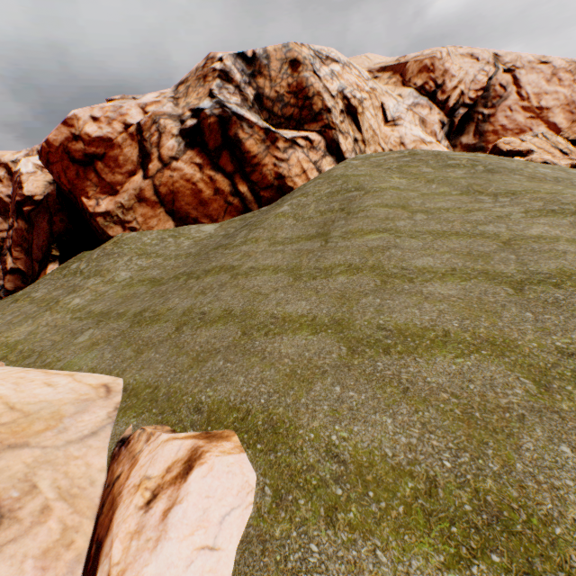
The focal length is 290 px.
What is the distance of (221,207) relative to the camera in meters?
24.4

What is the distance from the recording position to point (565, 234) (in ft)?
30.3

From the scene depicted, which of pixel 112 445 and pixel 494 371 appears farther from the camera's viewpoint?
pixel 112 445

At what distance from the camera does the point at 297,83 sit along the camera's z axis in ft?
82.2

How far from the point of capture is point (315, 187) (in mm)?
20281

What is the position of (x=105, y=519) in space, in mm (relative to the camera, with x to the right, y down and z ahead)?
(-2568, 3266, 4059)

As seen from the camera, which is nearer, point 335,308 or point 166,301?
point 335,308

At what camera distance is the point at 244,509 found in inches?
148

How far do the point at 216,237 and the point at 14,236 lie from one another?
2565 cm

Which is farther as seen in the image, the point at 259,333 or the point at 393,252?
the point at 393,252

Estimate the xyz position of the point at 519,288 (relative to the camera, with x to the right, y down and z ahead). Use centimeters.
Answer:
(540, 1, 671)

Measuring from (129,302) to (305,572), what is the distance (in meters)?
13.9

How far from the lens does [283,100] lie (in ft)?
82.8

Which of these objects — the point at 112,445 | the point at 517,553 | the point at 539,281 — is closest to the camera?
the point at 517,553

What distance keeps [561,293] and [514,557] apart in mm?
5492

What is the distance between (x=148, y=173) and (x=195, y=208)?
14.9 feet

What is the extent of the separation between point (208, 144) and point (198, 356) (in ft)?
69.4

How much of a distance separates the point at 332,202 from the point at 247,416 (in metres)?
14.3

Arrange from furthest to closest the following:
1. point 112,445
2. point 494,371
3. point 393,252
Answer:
point 393,252 → point 112,445 → point 494,371

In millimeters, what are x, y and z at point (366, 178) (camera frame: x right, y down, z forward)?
(5264, -7309, 19250)

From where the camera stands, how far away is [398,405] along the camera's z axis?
4.63m

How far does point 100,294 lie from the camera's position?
55.2 feet

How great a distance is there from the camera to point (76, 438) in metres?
5.80
